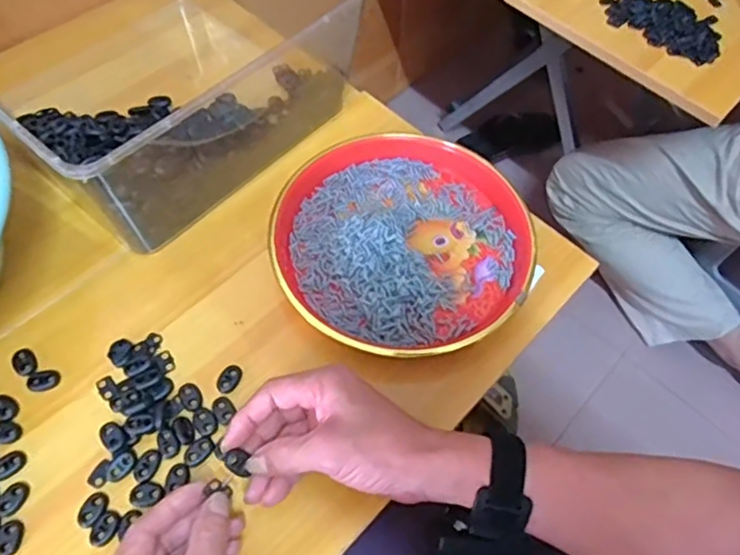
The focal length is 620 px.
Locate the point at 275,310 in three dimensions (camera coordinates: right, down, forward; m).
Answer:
(-0.075, 0.026, 0.502)

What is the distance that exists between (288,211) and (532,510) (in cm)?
30.6

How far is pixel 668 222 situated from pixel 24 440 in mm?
805

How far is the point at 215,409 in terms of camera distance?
0.47 meters

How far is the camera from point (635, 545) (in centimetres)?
36.8

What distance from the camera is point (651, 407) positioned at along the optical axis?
0.94 meters

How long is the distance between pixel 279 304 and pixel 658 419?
2.295 ft

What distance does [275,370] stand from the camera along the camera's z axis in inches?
19.05

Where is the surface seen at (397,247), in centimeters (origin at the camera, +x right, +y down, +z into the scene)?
(2.4, -2.5, 52.2)

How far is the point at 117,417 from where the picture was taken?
1.483 ft

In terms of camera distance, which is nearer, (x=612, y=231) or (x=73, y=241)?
(x=73, y=241)

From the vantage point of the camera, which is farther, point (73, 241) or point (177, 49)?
point (177, 49)

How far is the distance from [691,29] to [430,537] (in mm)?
597

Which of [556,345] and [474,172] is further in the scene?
[556,345]

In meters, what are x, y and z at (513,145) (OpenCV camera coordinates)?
(0.297, -0.275, 1.262)

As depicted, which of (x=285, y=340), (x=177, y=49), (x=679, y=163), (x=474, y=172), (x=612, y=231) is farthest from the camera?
(x=612, y=231)

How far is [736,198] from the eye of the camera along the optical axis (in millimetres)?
765

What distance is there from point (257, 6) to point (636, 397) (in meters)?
0.78

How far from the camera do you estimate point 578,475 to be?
37.5 centimetres

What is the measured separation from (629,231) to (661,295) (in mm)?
105

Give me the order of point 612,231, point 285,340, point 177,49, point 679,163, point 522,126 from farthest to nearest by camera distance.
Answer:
point 522,126 > point 612,231 > point 679,163 > point 177,49 > point 285,340

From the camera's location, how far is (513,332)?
51.3 cm

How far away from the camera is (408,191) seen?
0.57m
